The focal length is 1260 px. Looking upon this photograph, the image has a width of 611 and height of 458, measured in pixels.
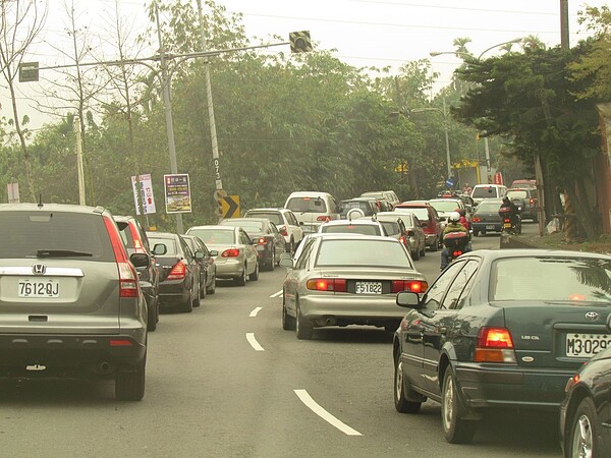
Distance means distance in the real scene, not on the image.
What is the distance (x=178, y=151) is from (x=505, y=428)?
174 feet

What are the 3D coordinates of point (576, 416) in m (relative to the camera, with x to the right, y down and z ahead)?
(1.52, 1.05, 7.06)

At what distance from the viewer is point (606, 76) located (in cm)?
2919

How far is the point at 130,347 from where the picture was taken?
10742 millimetres

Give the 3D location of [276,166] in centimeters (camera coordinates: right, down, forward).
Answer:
(-146, -315, 6331)

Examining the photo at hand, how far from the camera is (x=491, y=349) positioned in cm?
859

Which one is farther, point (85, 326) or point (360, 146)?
point (360, 146)

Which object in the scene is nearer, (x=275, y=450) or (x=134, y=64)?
(x=275, y=450)

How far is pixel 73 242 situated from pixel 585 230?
27.4m

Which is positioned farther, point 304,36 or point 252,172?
point 252,172

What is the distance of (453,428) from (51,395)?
171 inches

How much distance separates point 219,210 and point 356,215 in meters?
5.20

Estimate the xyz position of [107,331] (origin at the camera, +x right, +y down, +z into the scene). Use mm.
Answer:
(-1672, 864, 10641)

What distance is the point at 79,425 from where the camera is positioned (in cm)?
994

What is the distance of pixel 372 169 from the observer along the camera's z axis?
77750 millimetres

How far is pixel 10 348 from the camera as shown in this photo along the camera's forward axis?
10469 millimetres

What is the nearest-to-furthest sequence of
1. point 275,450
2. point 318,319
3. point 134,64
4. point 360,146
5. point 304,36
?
point 275,450, point 318,319, point 304,36, point 134,64, point 360,146

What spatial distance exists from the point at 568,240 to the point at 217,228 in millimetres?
11241

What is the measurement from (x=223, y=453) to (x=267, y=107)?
2085 inches

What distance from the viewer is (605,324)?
851 cm

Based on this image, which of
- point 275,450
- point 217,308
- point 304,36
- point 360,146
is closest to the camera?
point 275,450

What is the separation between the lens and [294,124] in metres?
62.7

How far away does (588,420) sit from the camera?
6.85 meters
